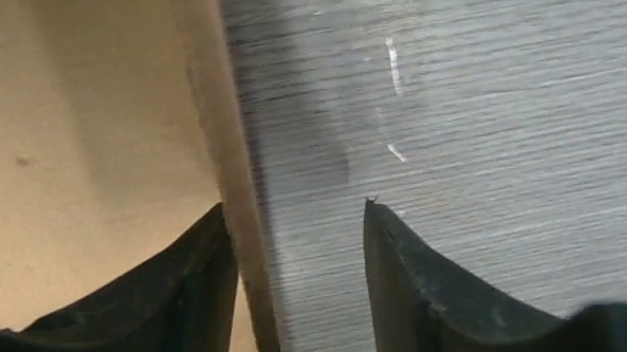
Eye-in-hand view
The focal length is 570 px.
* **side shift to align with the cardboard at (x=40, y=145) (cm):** 6.4 left
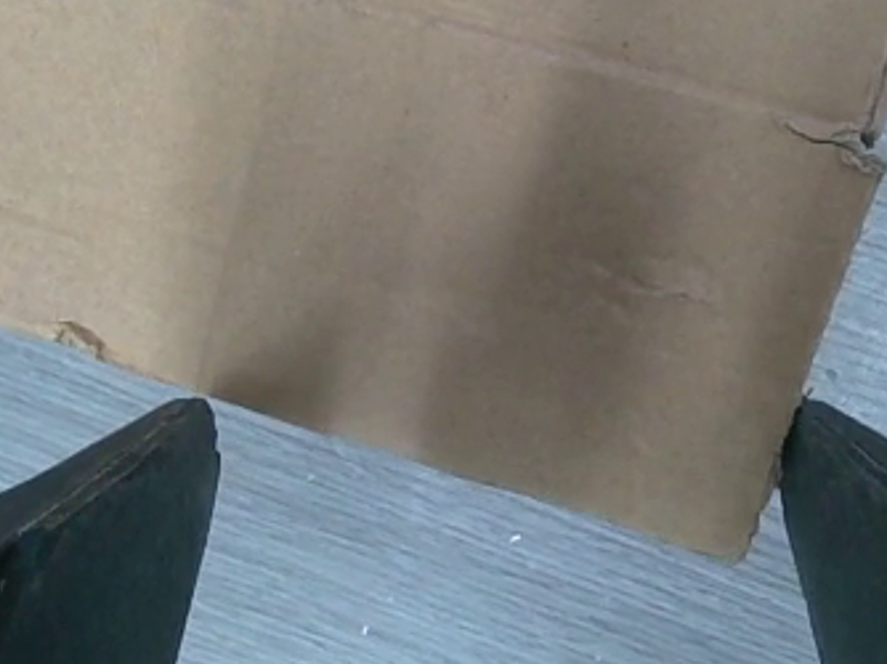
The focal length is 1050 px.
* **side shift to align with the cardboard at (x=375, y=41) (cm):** 1.4 left
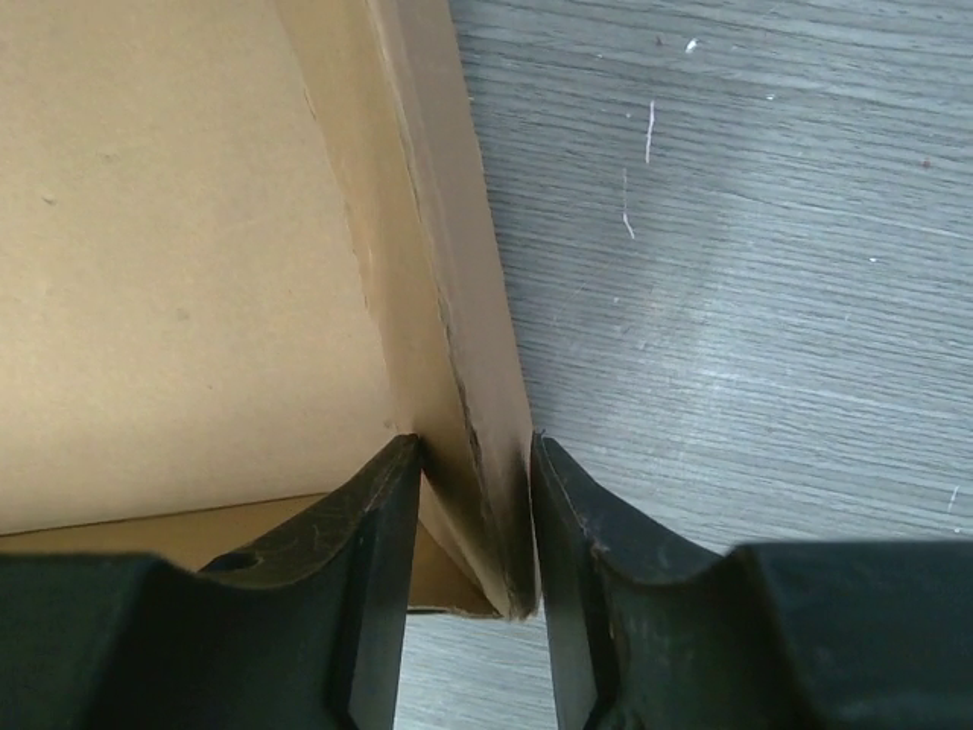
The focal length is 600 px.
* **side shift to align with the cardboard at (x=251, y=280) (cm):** 6.6 left
